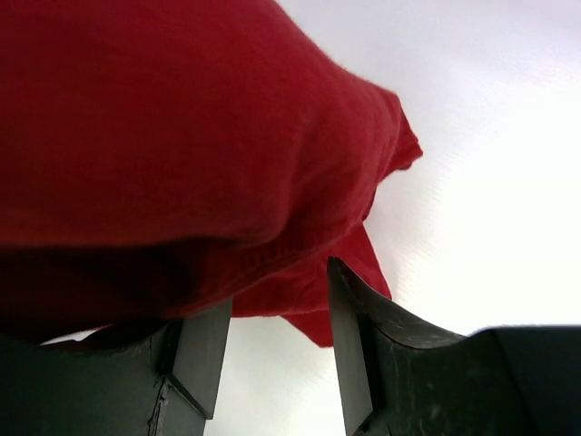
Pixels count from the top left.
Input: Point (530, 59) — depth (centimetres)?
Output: Estimated at 26.4 centimetres.
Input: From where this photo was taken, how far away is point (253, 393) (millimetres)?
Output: Roughly 307 millimetres.
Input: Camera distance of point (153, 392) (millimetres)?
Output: Point (153, 392) sits about 69 millimetres away.
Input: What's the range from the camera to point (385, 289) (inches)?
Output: I'd say 10.7 inches.
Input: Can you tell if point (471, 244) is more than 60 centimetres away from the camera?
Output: no
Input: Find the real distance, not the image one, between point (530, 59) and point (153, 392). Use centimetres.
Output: Around 32.1 centimetres.
